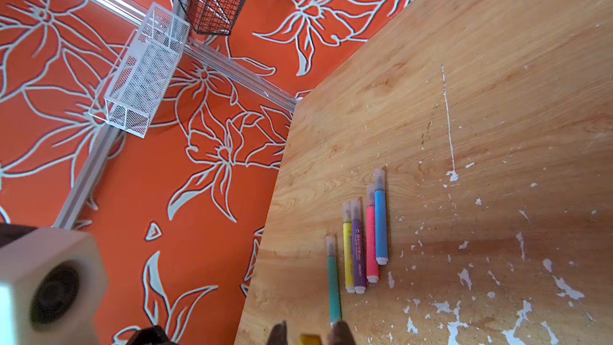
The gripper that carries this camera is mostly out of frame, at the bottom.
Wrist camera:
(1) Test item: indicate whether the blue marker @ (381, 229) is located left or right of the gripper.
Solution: right
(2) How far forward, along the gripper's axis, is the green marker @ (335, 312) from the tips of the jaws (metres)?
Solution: Still 0.224 m.
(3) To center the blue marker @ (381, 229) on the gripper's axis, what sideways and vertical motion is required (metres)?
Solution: The sideways and vertical offset from the gripper's axis to the blue marker @ (381, 229) is 0.100 m right and 0.153 m down.
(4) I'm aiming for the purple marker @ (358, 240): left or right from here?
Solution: For the purple marker @ (358, 240), it's right.
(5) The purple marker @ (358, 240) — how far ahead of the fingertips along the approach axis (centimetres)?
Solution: Roughly 27.4 cm ahead of the tips.
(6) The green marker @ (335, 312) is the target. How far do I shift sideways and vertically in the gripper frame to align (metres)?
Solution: The alignment correction needed for the green marker @ (335, 312) in the gripper's frame is 0.040 m right and 0.268 m down.
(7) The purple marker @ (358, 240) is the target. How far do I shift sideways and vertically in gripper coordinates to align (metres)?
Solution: Aligning the claw with the purple marker @ (358, 240) in the gripper frame takes 0.075 m right and 0.187 m down.
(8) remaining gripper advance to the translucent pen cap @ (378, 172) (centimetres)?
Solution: Still 33.0 cm.
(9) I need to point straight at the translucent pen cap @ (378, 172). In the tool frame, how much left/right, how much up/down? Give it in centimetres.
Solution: Move the gripper 10.8 cm right and 11.1 cm down.
